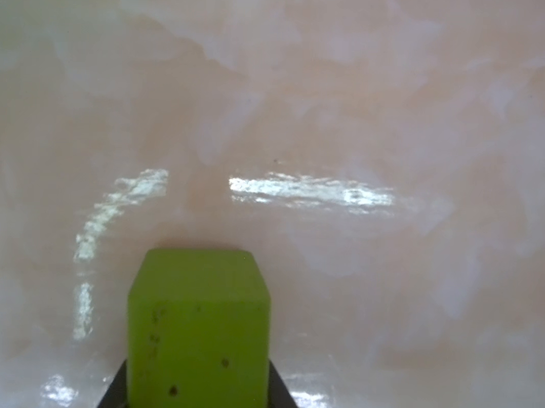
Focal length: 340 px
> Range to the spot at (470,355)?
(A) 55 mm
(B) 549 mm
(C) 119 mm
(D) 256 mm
C
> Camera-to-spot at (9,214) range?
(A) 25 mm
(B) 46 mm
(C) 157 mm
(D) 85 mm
D
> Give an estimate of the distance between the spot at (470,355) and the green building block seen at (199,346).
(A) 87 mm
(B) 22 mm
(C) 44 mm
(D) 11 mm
A
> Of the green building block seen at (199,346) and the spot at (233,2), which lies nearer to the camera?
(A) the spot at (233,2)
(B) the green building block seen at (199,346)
B
